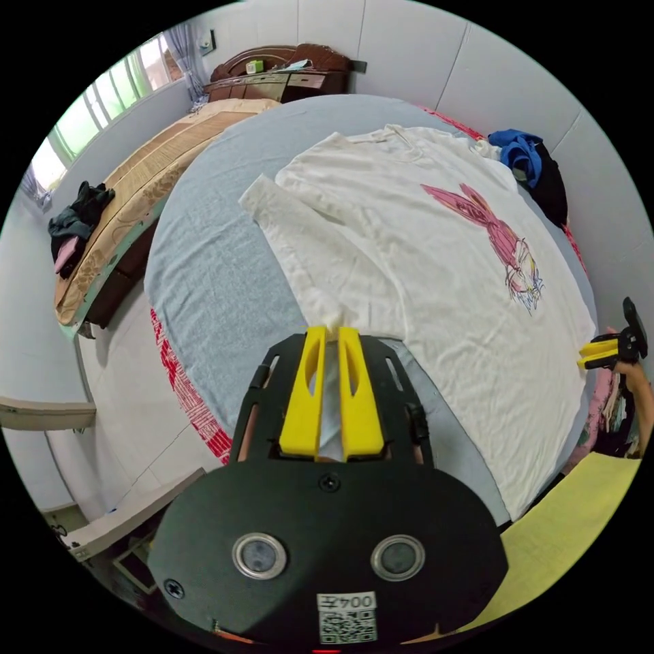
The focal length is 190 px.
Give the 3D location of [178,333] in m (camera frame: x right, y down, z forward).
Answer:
(-0.211, -0.001, 0.215)

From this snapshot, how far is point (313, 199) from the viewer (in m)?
0.25

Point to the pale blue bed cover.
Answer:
(204, 272)

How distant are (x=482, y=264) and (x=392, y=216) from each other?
179mm

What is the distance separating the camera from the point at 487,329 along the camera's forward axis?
23.7 centimetres

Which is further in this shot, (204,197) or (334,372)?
(204,197)

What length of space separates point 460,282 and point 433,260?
0.05 m

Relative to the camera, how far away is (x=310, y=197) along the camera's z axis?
246 millimetres

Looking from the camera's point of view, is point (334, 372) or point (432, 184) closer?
point (334, 372)

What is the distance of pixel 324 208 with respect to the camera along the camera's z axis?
246 millimetres

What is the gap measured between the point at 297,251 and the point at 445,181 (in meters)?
0.37

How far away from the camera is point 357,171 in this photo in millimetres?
277

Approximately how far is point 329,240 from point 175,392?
0.30 metres

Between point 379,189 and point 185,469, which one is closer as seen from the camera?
point 185,469

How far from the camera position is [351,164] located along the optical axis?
28.1cm

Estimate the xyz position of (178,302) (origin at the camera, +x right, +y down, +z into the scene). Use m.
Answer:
(-0.222, -0.046, 0.223)

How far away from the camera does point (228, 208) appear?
0.26 meters

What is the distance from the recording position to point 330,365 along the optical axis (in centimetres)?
20.9
